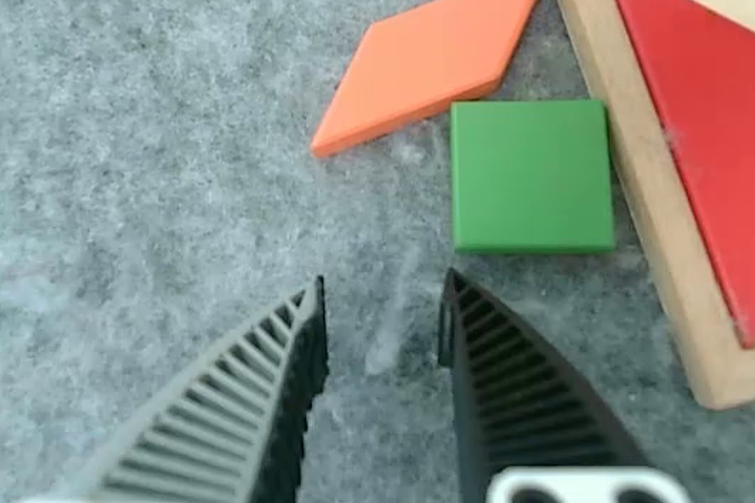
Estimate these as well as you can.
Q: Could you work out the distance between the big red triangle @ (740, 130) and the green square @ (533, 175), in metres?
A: About 0.049 m
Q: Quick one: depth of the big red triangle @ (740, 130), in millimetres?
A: About 148 mm
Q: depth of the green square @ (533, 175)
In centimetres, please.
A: About 14.5 cm
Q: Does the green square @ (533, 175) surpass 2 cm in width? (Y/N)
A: Y
